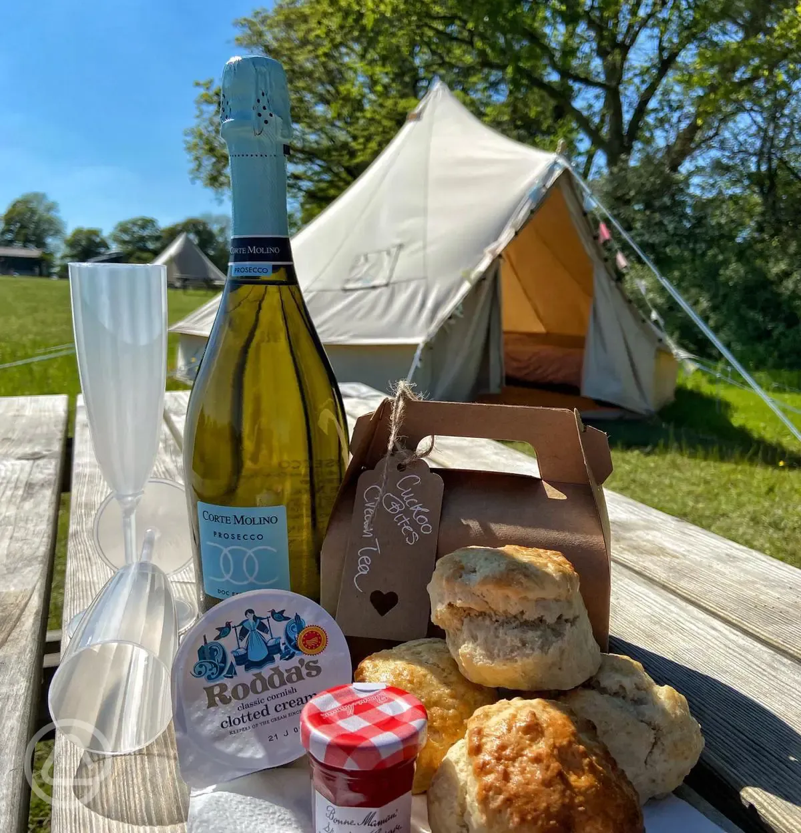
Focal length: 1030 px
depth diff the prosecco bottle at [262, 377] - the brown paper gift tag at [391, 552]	0.087 m
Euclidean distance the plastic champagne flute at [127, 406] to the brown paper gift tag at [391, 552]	0.157 m
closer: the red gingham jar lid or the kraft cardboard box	The red gingham jar lid
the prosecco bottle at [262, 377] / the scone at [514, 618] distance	0.223 m
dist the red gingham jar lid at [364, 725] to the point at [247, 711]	0.080 m
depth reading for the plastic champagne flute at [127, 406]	0.528 m
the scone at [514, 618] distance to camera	0.434 m
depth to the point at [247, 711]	0.441 m
